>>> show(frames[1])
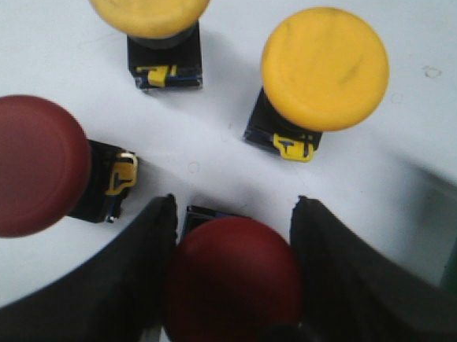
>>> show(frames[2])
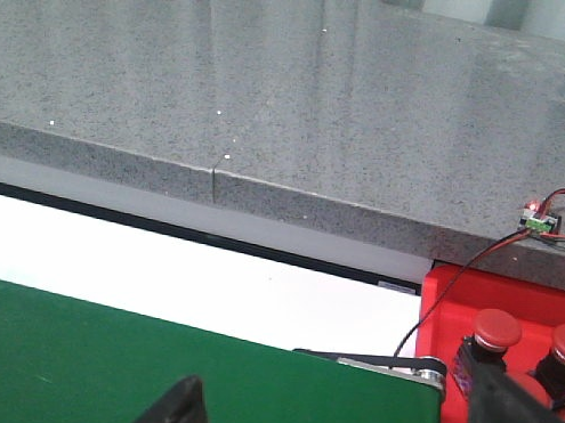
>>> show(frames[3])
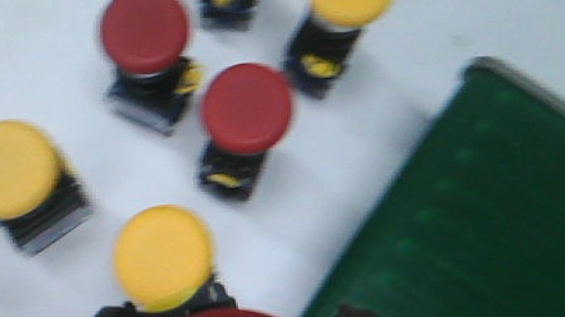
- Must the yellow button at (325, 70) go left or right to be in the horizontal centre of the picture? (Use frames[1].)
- Left
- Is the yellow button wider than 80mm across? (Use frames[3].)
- Nope
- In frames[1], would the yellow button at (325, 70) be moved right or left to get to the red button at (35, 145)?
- Left
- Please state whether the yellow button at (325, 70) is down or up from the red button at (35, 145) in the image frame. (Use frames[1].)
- Up
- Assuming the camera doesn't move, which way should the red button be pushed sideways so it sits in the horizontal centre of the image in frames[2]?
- Left
